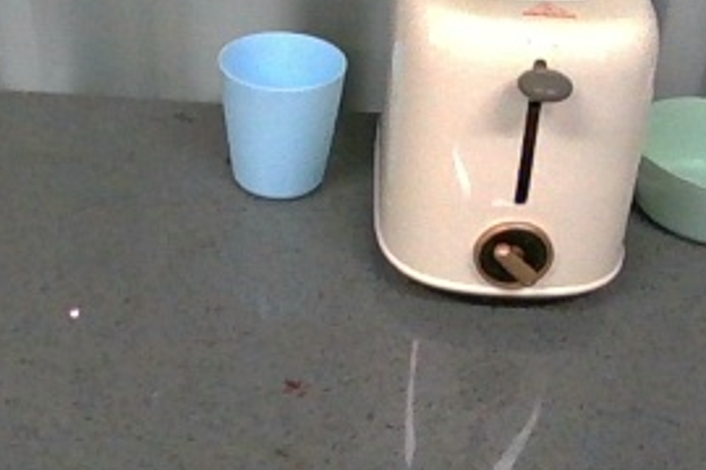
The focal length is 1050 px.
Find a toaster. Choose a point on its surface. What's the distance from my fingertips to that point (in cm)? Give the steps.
Where the fingertips would meet: at (394, 404), depth: about 10.2 cm
Toaster: at (521, 84), depth: about 46.9 cm
Forward = object depth - fingertip depth = 46.9 - 10.2 = 36.7 cm
Right of the fingertips: about 9.0 cm
Down from the fingertips: about -6.6 cm
Straight-line distance = sqrt(forward^2 + right^2 + down^2) = sqrt(36.7^2 + 9.0^2 + (-6.6)^2) = 38.4 cm
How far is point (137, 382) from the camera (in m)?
0.500
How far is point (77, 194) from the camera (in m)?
0.642
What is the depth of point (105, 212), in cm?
62.5
